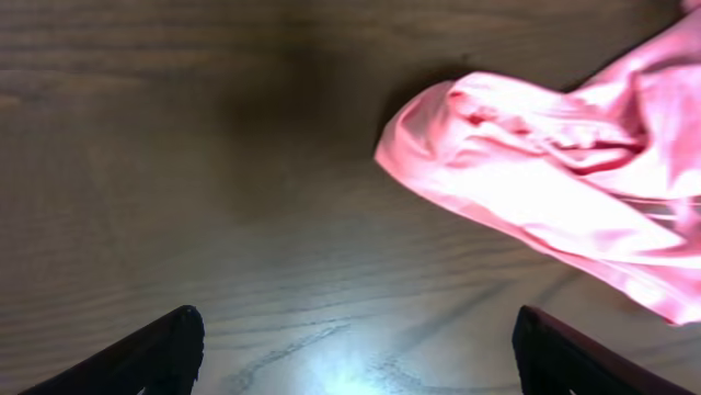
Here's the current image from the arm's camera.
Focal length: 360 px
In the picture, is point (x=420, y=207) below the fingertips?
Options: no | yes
no
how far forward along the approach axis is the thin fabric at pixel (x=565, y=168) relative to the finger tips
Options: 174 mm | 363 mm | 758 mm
174 mm
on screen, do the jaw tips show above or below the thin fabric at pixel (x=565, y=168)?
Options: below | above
below
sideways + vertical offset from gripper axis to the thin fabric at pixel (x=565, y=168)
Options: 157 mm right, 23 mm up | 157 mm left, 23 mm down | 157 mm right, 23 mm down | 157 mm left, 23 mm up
157 mm right, 23 mm down
